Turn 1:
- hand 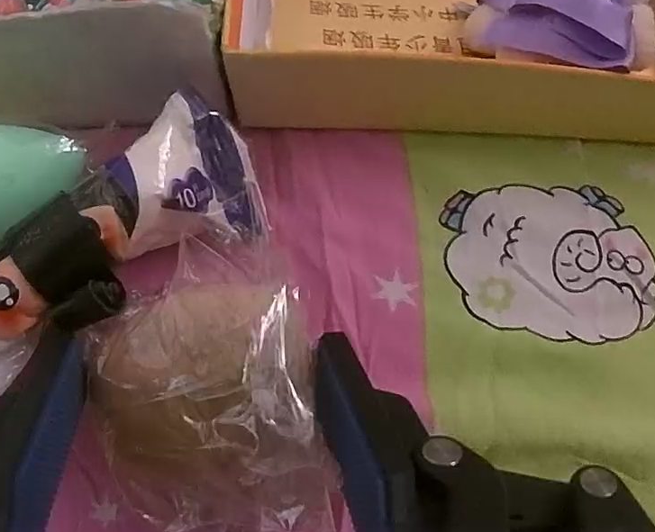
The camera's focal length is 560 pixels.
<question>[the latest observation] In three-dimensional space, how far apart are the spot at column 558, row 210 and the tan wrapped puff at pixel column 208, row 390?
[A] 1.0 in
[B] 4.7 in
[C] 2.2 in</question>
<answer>[B] 4.7 in</answer>
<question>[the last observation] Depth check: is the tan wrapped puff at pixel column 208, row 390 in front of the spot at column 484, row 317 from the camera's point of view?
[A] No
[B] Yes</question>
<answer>[B] Yes</answer>
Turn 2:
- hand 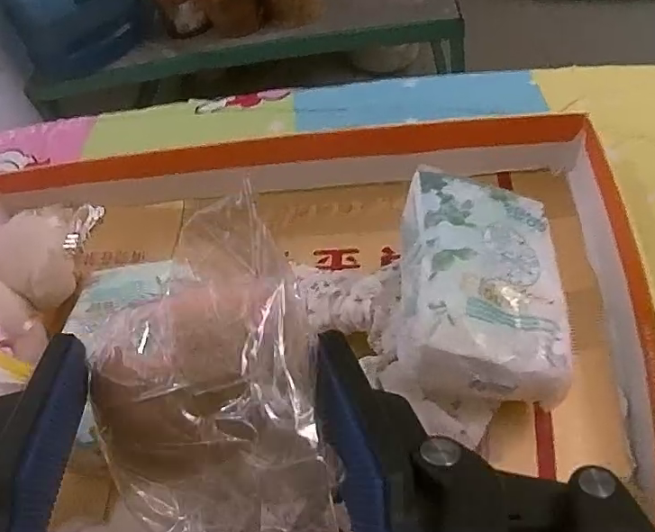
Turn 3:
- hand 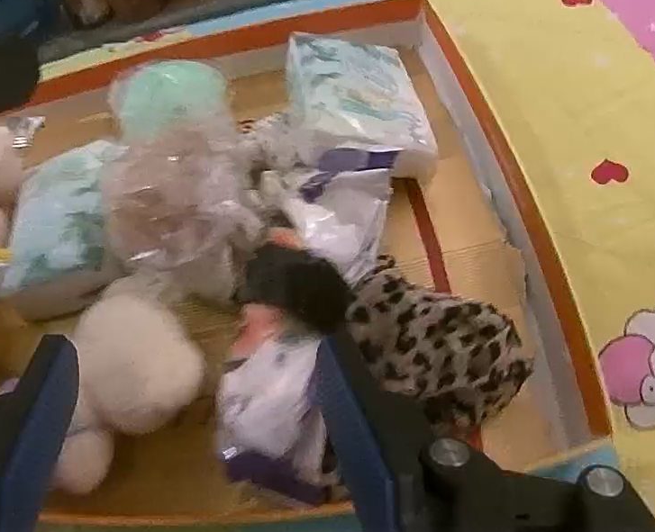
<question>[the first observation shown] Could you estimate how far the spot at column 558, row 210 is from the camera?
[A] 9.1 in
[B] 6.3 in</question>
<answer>[B] 6.3 in</answer>
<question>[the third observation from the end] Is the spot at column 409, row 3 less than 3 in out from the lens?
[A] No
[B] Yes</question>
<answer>[A] No</answer>
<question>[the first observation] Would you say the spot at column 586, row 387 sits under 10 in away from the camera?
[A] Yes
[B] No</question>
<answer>[A] Yes</answer>
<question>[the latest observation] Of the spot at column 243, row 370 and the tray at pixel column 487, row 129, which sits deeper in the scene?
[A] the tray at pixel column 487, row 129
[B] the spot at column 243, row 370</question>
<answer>[A] the tray at pixel column 487, row 129</answer>
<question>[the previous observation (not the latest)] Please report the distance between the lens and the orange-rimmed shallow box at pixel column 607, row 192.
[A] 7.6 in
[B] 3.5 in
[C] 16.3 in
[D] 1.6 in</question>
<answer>[A] 7.6 in</answer>
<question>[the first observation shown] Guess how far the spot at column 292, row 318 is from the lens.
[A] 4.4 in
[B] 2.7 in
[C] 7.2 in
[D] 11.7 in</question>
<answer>[A] 4.4 in</answer>
